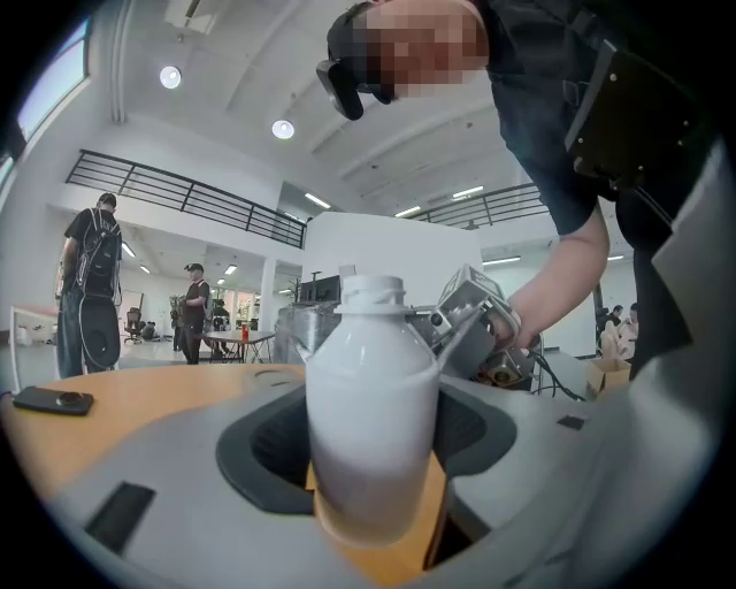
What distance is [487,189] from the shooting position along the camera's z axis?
7.033 metres

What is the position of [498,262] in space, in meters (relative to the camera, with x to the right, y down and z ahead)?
(4.197, -0.866, 4.694)

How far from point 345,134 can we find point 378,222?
4.635m

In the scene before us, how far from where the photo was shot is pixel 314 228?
5.494 m

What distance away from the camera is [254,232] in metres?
4.511

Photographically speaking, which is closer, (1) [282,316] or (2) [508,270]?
(1) [282,316]

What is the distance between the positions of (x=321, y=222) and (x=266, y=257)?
2044 millimetres

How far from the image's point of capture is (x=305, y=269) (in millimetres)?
5495

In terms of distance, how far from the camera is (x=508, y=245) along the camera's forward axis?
381.6cm

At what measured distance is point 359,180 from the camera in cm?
749.3

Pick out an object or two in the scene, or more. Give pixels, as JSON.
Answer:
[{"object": "dark phone", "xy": [47, 398]}]

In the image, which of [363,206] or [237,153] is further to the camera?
[363,206]

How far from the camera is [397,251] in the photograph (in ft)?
11.539

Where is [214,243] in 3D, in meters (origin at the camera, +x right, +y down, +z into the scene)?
(-4.006, -1.235, 3.618)

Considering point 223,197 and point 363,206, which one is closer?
point 223,197

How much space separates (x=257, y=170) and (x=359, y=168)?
429.0cm

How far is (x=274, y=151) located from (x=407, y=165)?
17.856ft

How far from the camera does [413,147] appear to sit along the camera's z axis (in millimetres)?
5663
